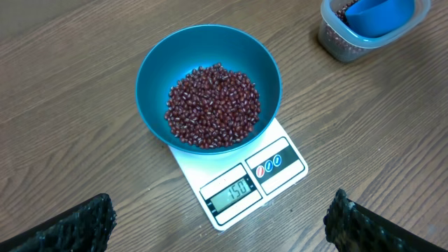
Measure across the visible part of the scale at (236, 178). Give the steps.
True size ≈ 15.3 cm
Edge pixels: (193, 190), (288, 136)
Size in the image = √((288 − 193)² + (190 − 136)²) = 109 px
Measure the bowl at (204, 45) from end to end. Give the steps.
True size ≈ 16.8 cm
Edge pixels: (136, 89), (281, 89)
Size in the image = 281 − 136 = 145 px
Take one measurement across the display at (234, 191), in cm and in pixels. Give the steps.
True size ≈ 5.2 cm
Edge pixels: (214, 205), (247, 184)
Size in the image = √((247 − 214)² + (205 − 184)²) = 39 px
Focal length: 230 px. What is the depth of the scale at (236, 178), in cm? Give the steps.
Distance from the camera = focal length × true size / size in the image = 230 × 15.3 / 109 = 32.3 cm
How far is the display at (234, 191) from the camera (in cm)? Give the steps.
Distance from the camera = focal length × true size / size in the image = 230 × 5.2 / 39 = 30.7 cm
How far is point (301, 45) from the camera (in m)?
0.409
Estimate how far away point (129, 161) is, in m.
0.335
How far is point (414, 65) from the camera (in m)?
0.396
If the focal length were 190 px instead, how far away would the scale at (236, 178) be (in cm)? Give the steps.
Distance from the camera = focal length × true size / size in the image = 190 × 15.3 / 109 = 26.7 cm
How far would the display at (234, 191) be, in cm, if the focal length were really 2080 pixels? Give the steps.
Distance from the camera = focal length × true size / size in the image = 2080 × 5.2 / 39 = 277.3 cm
